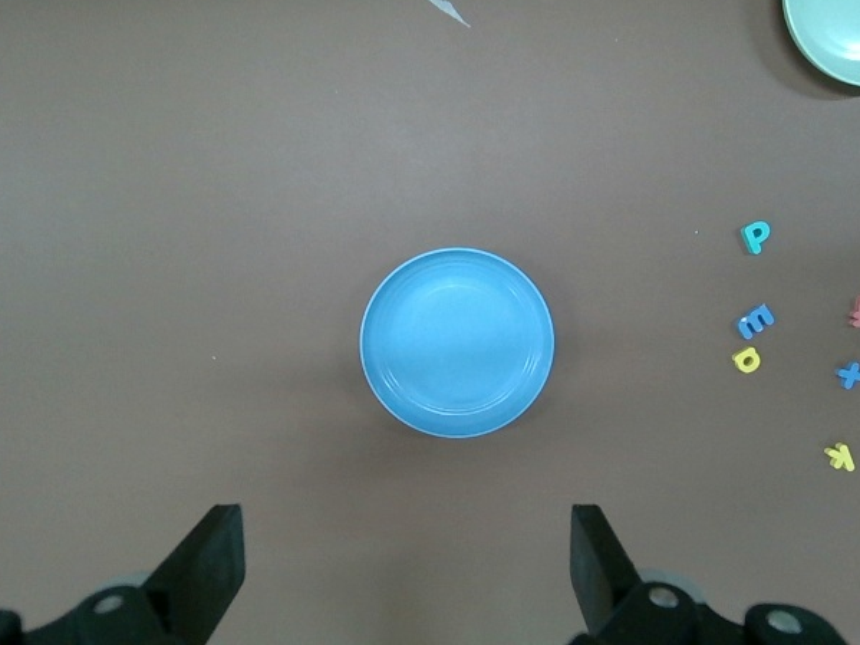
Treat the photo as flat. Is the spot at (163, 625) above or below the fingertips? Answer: The spot at (163, 625) appears below the fingertips in the photo.
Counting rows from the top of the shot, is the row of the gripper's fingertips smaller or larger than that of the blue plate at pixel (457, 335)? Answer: The row number is larger for the gripper's fingertips.
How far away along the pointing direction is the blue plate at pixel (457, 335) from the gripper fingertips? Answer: The axial distance from the jaws to the blue plate at pixel (457, 335) is 16.5 inches.
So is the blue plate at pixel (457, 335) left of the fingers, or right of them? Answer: With respect to the fingers, the blue plate at pixel (457, 335) is located on the right.
